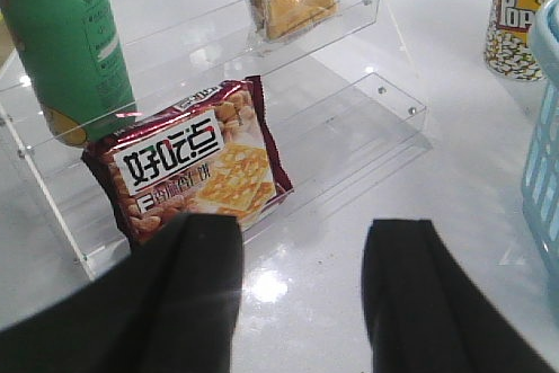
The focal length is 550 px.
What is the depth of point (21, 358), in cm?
6.7
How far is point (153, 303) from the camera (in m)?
0.085
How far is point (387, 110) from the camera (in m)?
0.603
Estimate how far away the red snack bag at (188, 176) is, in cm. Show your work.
Real span ~ 13.7 cm
Edges: (114, 212), (271, 137)
Span in the image = sqrt((271 - 114)**2 + (212 - 137)**2) = 174 px
Depth = focal length * real span / span in the image = 550 * 13.7 / 174 = 43.3 cm
